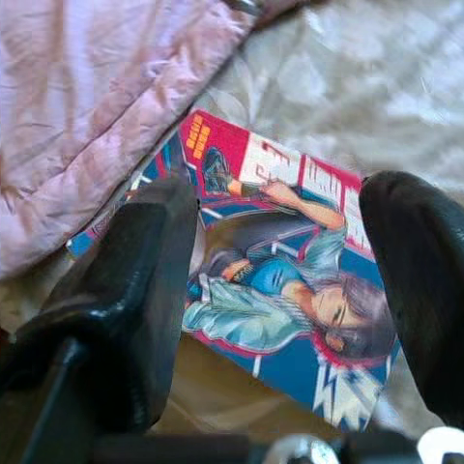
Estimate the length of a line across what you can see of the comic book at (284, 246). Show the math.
Real span ≈ 14.2 cm
Endpoints: (217, 351), (335, 167)
Apparent span = sqrt((335 - 217)^2 + (351 - 167)^2) = 219 px
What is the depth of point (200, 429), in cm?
22.4
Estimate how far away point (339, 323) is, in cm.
21.7
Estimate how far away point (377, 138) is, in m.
0.289
